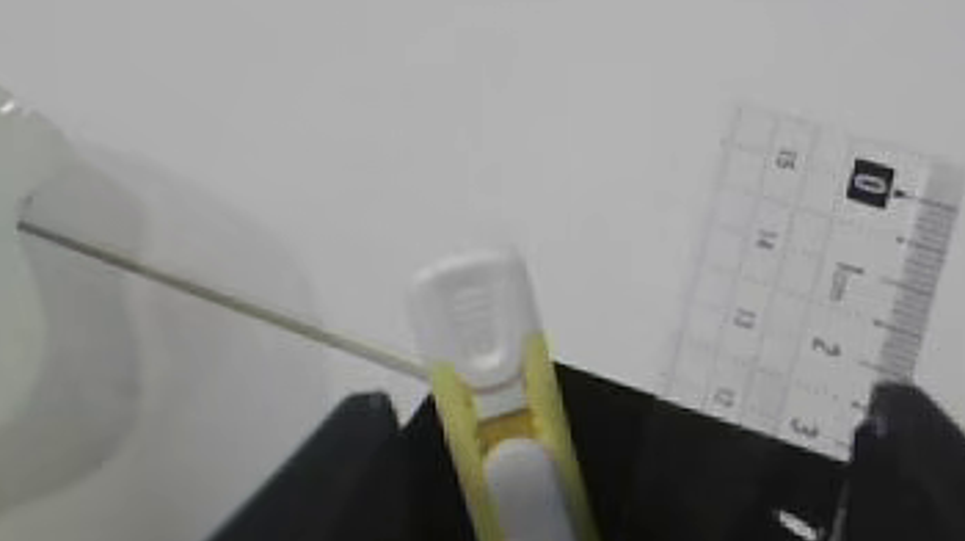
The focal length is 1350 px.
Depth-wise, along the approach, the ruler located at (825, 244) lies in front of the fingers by 0.036 metres.
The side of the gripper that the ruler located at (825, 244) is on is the right.
